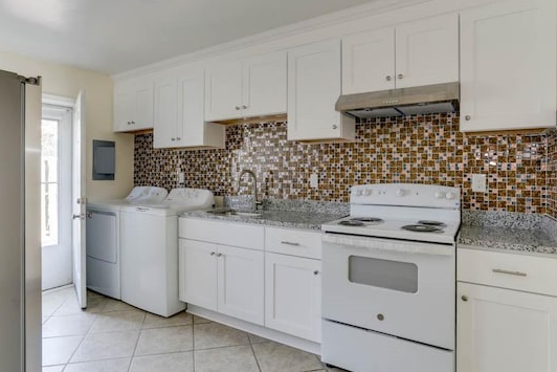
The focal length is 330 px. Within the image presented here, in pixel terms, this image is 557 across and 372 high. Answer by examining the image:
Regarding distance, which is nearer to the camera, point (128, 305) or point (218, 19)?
point (218, 19)

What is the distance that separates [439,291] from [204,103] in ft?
7.63

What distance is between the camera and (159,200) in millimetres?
3510

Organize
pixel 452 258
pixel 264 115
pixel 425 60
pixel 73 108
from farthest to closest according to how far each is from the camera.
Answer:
pixel 73 108 → pixel 264 115 → pixel 425 60 → pixel 452 258

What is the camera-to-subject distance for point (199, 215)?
2.73 meters

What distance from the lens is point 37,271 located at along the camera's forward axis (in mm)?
1314

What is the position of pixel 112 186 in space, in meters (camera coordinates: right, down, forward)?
(-1.90, 0.00, 3.74)

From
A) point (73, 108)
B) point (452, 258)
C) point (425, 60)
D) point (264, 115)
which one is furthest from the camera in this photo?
point (73, 108)

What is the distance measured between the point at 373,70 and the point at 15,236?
2.14 m

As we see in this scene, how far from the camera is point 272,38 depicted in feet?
8.55

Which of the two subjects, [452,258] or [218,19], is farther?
[218,19]

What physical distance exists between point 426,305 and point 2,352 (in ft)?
6.26

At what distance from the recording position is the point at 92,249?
3332mm

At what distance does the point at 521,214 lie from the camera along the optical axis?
212cm

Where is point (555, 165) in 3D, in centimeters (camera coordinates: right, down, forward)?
(151, -12, 190)

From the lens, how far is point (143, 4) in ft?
7.00

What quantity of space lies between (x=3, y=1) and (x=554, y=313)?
353cm

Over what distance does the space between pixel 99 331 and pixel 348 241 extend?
80.0 inches

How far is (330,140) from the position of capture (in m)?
2.65

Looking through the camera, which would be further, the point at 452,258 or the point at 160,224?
the point at 160,224

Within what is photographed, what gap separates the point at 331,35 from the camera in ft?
7.85

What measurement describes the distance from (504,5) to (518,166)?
0.94 metres

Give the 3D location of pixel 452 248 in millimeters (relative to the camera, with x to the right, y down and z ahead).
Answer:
(881, 317, 1757)
